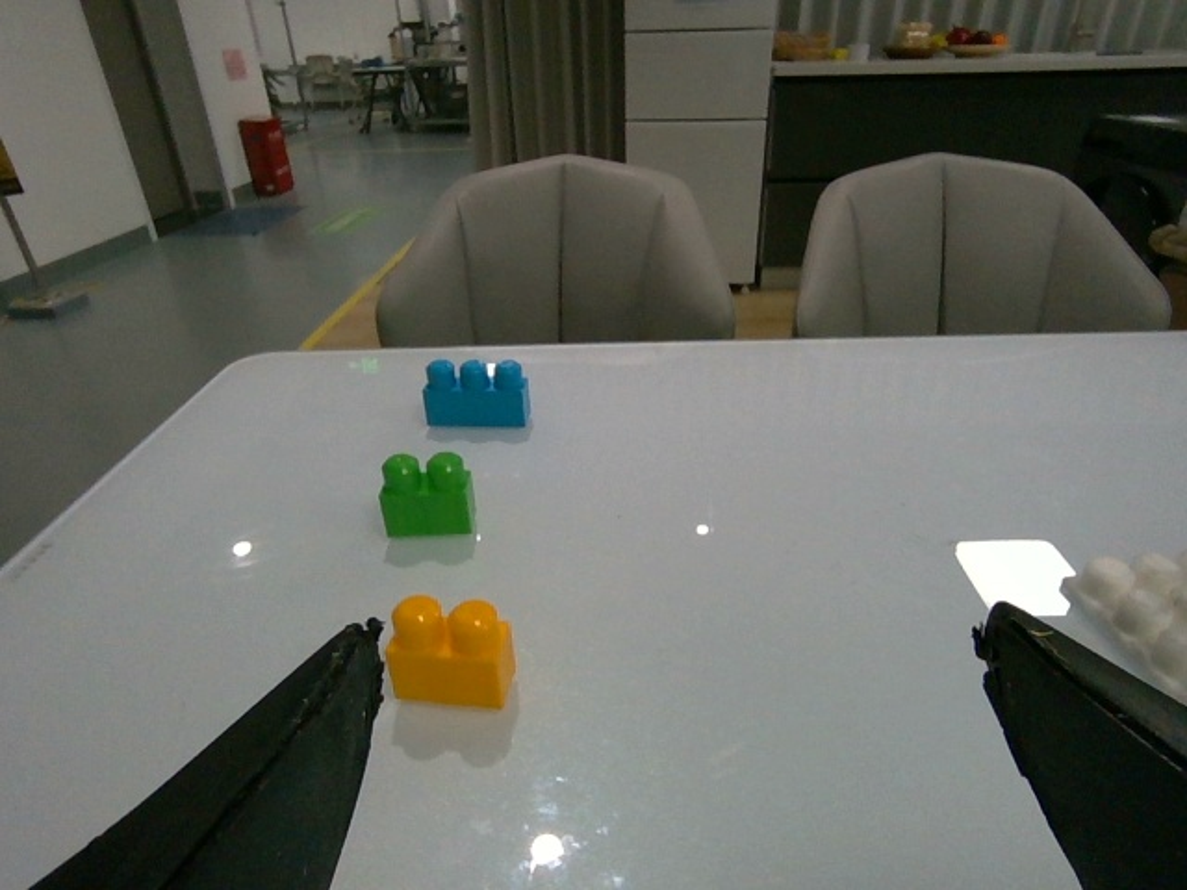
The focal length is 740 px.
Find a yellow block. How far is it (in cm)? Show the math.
Position in the image: (451, 651)
Endpoints: (388, 646), (514, 658)
Apparent size = √((514 − 388)² + (658 − 646)²) = 127 px
Actual size ≈ 6.8 cm
Depth = focal length × actual size / apparent size = 740 × 6.8 / 127 = 39.6 cm
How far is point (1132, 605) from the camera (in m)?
0.42
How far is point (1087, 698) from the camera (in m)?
0.08
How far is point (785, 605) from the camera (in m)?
0.48
